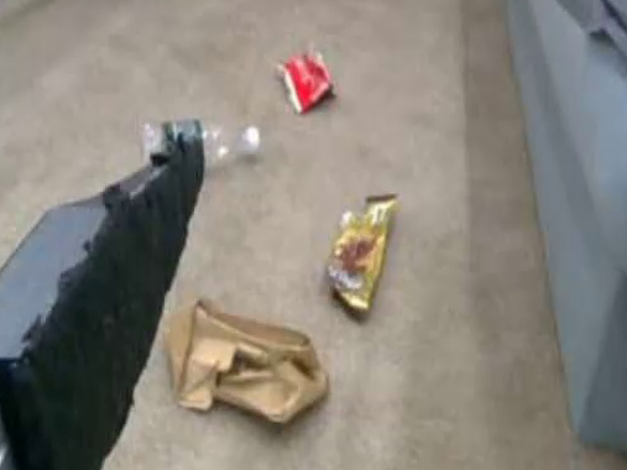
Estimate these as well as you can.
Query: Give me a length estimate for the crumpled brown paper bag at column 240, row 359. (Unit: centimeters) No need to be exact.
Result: 18 cm.
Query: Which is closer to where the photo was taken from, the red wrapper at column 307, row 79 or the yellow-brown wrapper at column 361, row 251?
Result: The yellow-brown wrapper.
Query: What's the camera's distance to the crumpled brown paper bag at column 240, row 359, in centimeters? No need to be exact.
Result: 64 cm.
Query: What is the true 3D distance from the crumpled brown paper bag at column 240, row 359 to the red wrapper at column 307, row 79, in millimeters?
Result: 618 mm.
